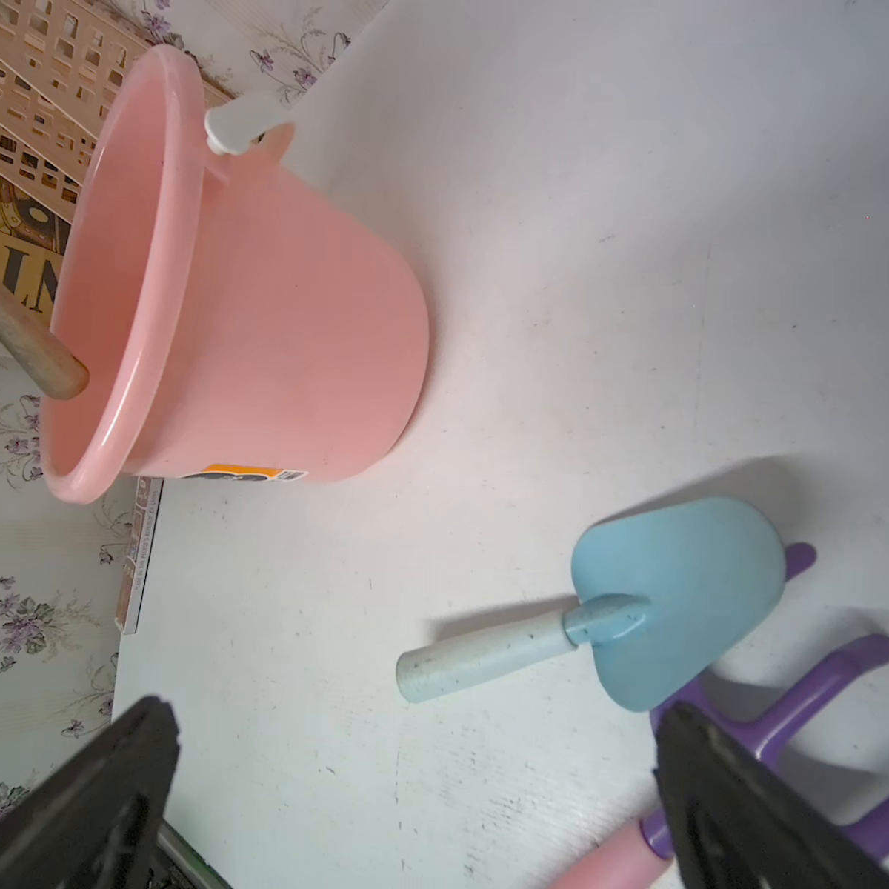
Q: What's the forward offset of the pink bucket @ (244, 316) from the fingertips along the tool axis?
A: 16.1 centimeters
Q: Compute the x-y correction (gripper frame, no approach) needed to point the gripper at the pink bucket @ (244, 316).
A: 7.4 centimeters to the left / 3.4 centimeters up
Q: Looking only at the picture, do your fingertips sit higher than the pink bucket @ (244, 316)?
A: no
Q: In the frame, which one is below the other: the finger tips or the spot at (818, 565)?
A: the finger tips
